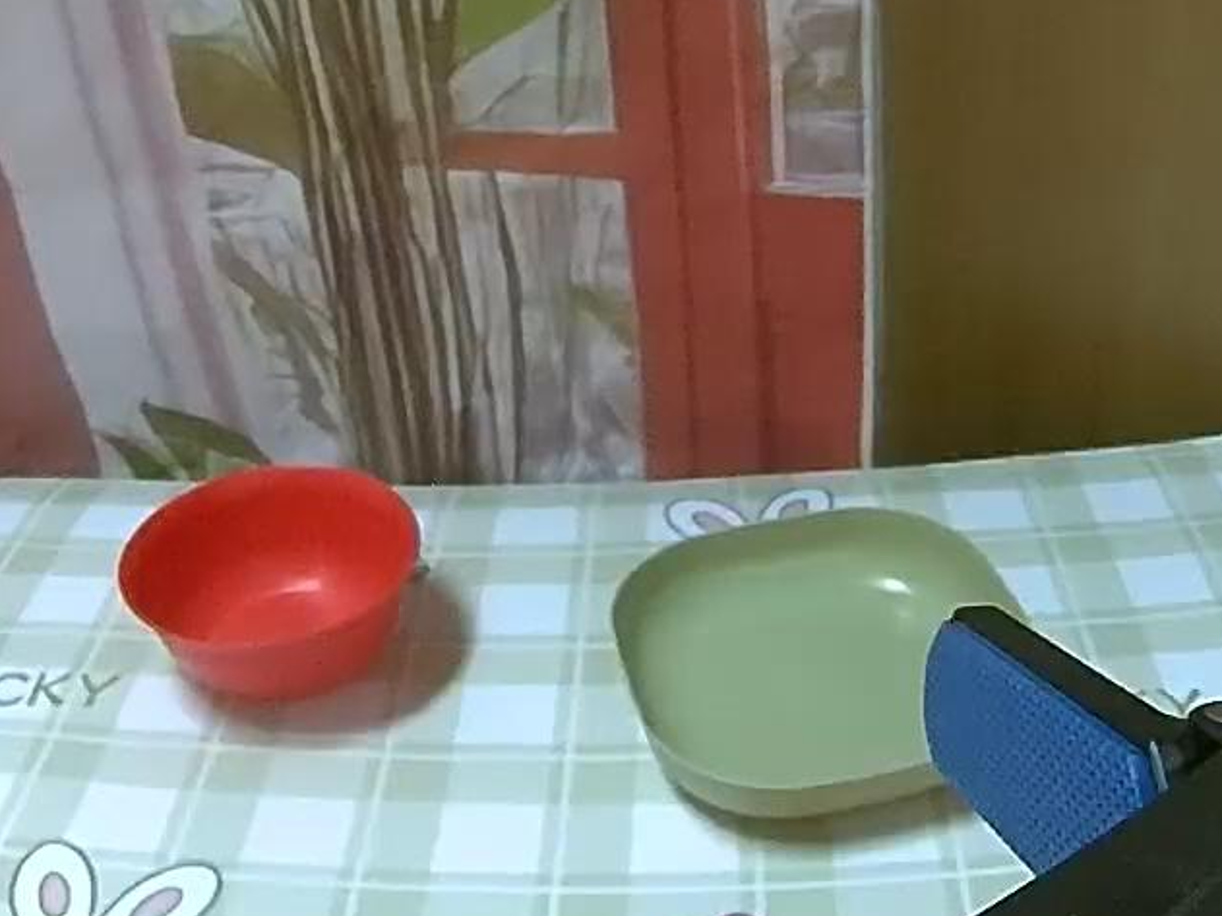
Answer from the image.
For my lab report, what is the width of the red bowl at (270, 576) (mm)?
116
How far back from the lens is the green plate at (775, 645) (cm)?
54.7
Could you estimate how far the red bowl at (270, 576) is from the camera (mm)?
610
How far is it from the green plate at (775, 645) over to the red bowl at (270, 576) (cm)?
21.5
